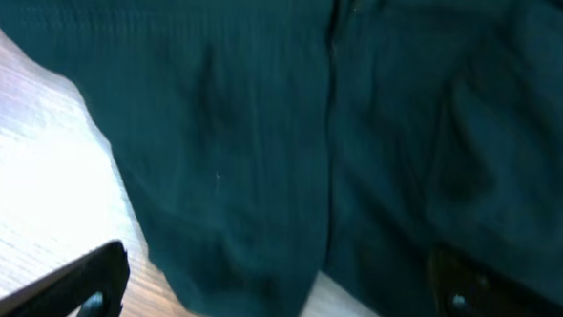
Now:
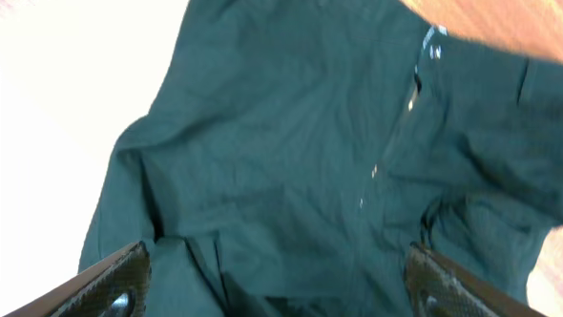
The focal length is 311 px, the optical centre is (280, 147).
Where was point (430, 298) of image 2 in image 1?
on the gripper
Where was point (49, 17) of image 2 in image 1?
out of view
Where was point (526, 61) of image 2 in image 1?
out of view
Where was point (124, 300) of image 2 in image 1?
on the gripper
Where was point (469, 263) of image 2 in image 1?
[537, 170]
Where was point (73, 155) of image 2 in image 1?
out of view
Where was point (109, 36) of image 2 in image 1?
out of view
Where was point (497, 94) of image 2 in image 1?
out of view
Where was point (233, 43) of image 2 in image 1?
out of view
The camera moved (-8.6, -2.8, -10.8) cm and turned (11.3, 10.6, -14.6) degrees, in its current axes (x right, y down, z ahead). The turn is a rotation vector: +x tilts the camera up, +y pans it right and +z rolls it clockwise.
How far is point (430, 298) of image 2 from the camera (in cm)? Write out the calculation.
In image 1: it moves with the camera, so can't triangulate
Depth ≈ 8.1 cm
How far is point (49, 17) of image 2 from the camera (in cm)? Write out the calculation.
In image 1: out of view, so can't triangulate
Depth ≈ 27.1 cm
